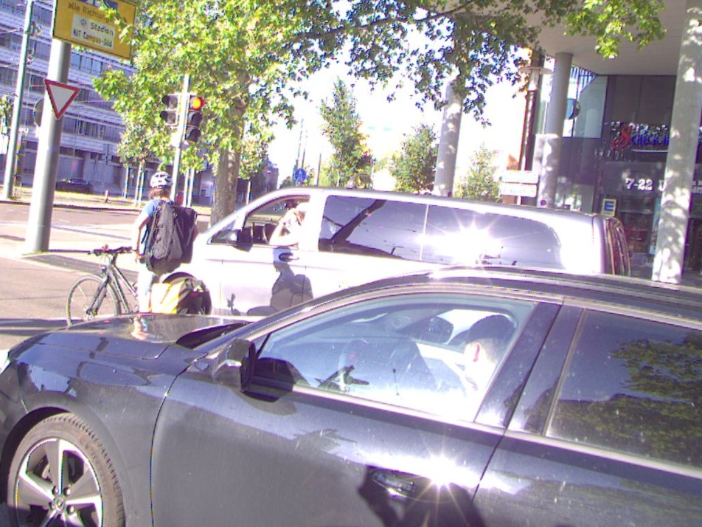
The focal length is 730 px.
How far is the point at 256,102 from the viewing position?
651 inches

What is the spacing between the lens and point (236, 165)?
17.5 meters

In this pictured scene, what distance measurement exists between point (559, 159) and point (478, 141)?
19.4m

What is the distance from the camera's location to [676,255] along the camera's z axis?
2399 centimetres

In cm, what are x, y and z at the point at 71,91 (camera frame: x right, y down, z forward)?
(-570, -336, 1415)

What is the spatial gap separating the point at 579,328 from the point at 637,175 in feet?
117

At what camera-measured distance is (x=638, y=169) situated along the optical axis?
35345 millimetres

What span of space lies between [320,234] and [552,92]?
102 ft

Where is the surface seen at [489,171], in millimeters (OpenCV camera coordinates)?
(10102, -6599, 54784)

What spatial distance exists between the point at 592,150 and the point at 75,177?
184 ft

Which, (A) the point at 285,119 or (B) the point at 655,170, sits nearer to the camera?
(A) the point at 285,119

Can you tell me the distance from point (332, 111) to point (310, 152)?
577 inches

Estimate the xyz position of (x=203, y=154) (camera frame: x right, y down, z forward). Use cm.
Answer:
(-322, -228, 1554)

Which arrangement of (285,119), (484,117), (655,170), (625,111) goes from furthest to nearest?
(625,111), (655,170), (484,117), (285,119)

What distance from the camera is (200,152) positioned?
15540 millimetres

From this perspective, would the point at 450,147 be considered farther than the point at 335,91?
No

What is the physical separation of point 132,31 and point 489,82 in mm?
11865

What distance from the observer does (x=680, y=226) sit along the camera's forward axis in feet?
78.6

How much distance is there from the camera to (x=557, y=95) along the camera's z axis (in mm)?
35794

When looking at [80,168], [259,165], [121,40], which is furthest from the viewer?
[80,168]

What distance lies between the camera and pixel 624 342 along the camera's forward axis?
2139 millimetres

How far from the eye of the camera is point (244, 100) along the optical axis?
17.1 m

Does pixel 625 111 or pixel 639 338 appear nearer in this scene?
pixel 639 338
